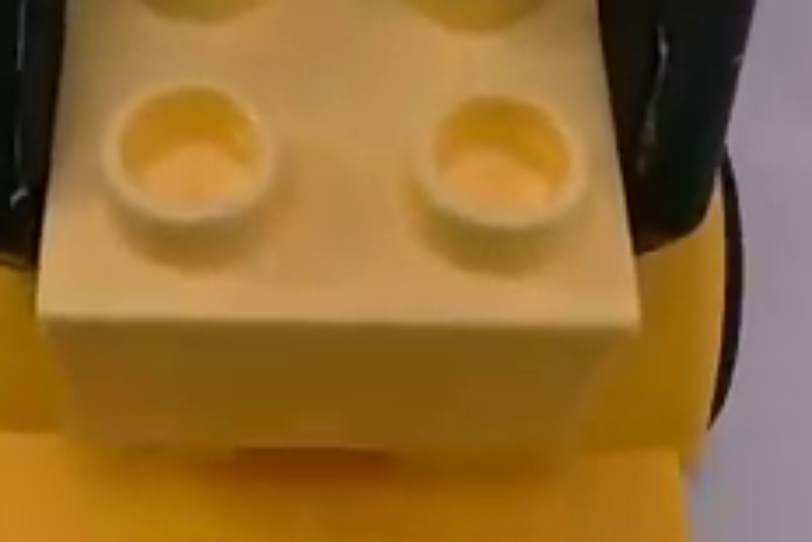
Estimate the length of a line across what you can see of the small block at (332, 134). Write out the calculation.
True size ≈ 3.2 cm
Edge pixels: (53, 130), (613, 140)
Size in pixels = √((613 - 53)² + (140 - 130)²) = 560 px
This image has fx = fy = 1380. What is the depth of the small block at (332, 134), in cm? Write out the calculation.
Distance = focal length · true size / size in pixels = 1380 · 3.2 / 560 = 7.9 cm
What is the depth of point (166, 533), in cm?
9.3
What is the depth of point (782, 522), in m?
0.120
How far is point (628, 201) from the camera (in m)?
0.080
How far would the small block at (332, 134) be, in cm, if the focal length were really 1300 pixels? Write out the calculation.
Distance = focal length · true size / size in pixels = 1300 · 3.2 / 560 = 7.4 cm
